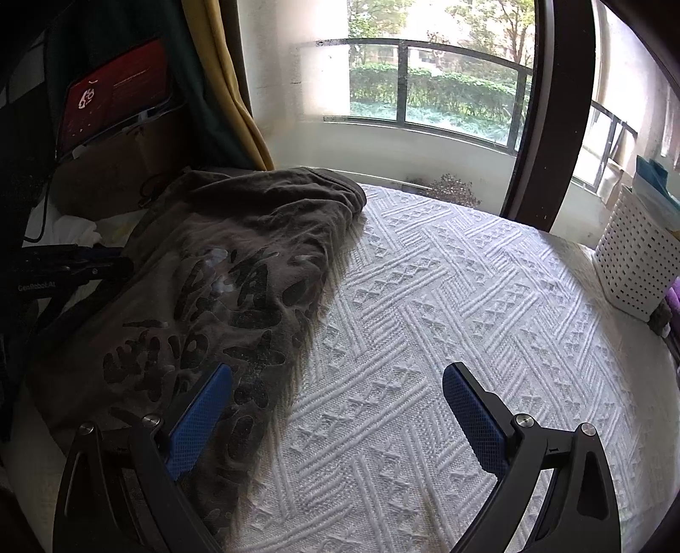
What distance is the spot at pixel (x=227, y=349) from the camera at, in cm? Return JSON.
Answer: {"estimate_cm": 14.6}
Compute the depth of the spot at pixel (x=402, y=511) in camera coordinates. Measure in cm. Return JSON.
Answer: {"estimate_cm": 9.2}
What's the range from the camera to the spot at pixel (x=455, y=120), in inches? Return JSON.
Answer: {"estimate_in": 50.9}
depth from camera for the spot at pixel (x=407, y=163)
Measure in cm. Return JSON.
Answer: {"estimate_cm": 155.8}
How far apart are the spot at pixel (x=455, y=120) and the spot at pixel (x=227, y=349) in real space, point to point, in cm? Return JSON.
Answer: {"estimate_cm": 180.8}
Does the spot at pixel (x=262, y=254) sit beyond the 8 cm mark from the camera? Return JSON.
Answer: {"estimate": true}
